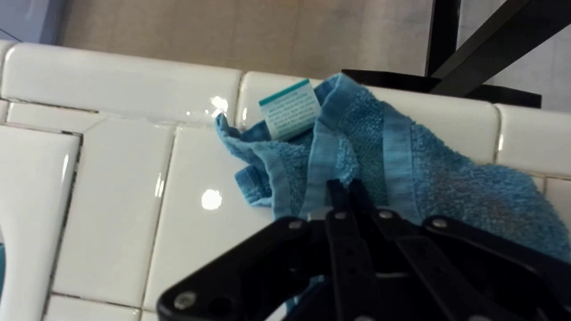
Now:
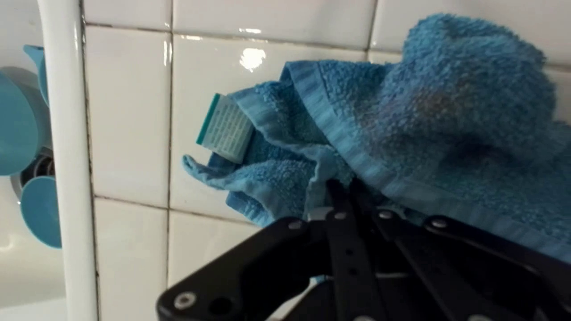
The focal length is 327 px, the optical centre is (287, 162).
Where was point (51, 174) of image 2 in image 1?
out of view
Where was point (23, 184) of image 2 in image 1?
out of view
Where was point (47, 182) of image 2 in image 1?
out of view
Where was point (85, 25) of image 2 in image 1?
[50, 293]
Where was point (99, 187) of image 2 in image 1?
out of view
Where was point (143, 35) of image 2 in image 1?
[110, 309]
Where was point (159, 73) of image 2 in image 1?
out of view
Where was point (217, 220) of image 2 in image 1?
out of view
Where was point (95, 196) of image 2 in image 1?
out of view
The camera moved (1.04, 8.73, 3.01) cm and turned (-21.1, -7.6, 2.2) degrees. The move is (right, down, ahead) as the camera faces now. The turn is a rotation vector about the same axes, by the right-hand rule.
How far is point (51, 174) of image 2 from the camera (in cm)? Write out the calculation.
Same point in image 1: out of view, so can't triangulate
Estimated depth ≈ 44.4 cm
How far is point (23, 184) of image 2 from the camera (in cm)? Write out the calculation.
Same point in image 1: out of view, so can't triangulate
Estimated depth ≈ 45.8 cm
